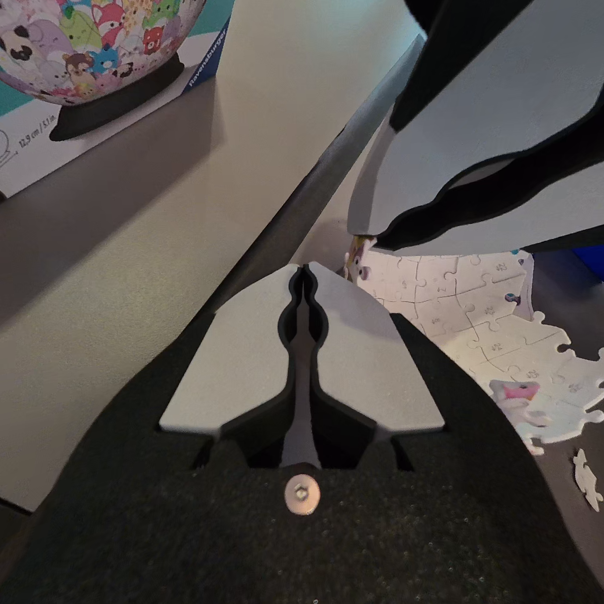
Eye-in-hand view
measured distance the puzzle box at [79, 42] to the pale table at [297, 31] = 22 cm.
the puzzle box at [79, 42] range from camera = 10 cm.
the pale table at [297, 31] distance from lens = 25 cm.
deeper object, point [133, 62] vs point [338, 68] = Point [338, 68].
point [338, 68] / point [297, 533] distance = 33 cm.
closer: point [347, 378] or point [286, 40] = Point [347, 378].
point [229, 36] vs point [239, 569] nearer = Point [239, 569].
viewer distance to point [297, 533] = 5 cm.
